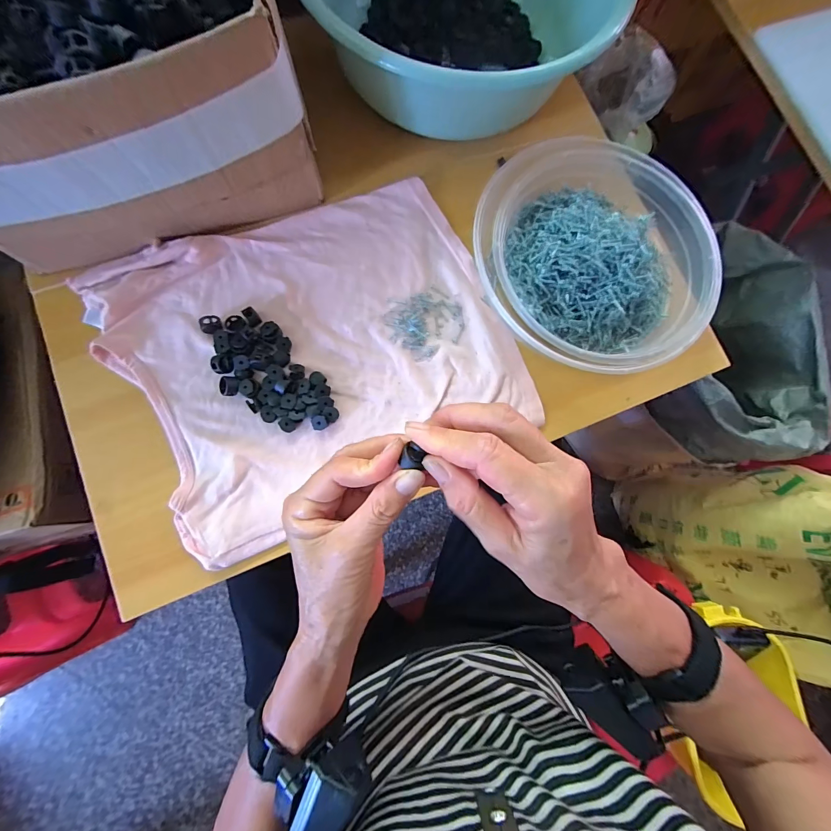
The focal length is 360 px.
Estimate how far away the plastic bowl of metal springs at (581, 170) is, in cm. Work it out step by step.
Edges: (473, 258), (721, 259)
Actual size ≈ 22.9 cm
Size in the image = √((721 − 473)² + (259 − 258)²) = 248 px
Distance from the camera = focal length × actual size / size in the image = 360 × 22.9 / 248 = 33.2 cm
